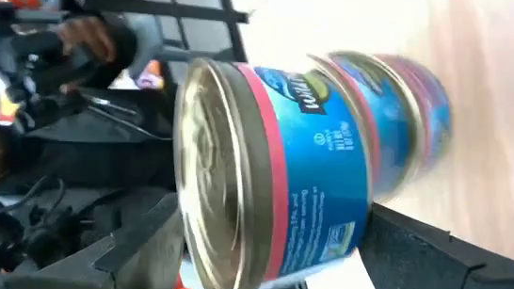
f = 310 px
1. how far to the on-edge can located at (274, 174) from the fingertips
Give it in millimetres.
34
